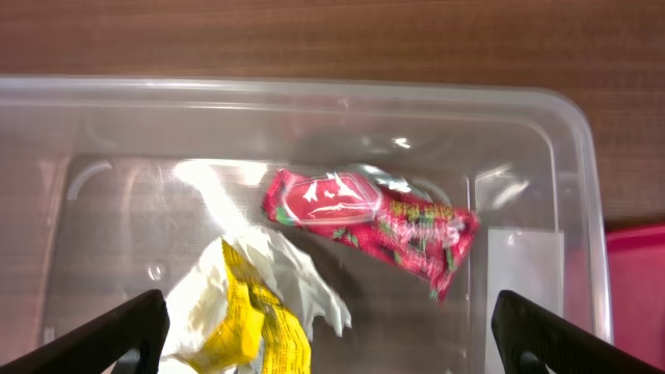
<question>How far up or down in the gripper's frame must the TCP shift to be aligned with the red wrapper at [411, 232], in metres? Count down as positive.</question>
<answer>0.034</answer>
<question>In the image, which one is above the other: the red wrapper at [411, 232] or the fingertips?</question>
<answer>the red wrapper at [411, 232]</answer>
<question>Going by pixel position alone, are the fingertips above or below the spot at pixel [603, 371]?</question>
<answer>above</answer>
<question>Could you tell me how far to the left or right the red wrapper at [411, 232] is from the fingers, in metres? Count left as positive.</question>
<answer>-0.045</answer>
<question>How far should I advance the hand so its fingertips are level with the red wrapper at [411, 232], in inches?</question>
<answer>3.5</answer>
